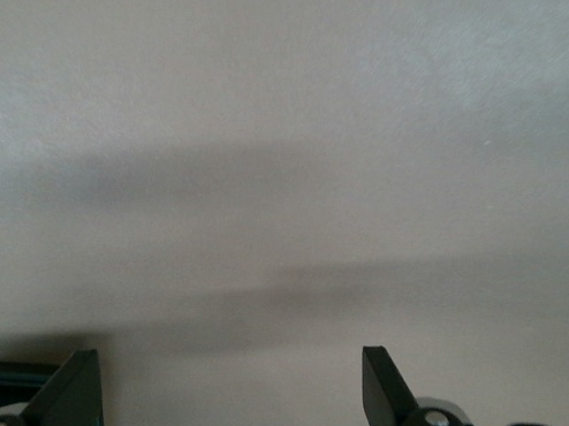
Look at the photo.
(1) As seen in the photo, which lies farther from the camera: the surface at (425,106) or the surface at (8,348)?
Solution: the surface at (8,348)
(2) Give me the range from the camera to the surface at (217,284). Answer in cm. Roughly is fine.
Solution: about 24cm
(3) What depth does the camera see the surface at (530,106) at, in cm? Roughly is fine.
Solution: about 21cm
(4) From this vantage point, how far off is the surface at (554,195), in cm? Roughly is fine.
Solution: about 22cm
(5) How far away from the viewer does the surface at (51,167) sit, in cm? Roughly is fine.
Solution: about 23cm
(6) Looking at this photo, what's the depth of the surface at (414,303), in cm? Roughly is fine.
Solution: about 23cm
